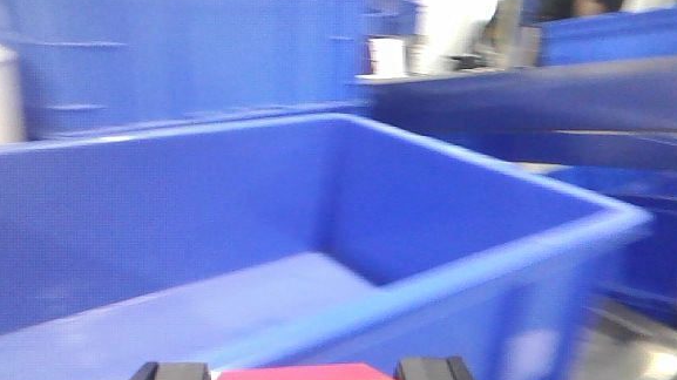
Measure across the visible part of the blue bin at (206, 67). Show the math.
Real size ≈ 39.5 cm
Opposite edges: (21, 67), (358, 67)
Apparent size = 358 - 21 = 337 px
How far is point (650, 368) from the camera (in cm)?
53.2
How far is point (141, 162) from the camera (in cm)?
53.9
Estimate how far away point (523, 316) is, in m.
0.404
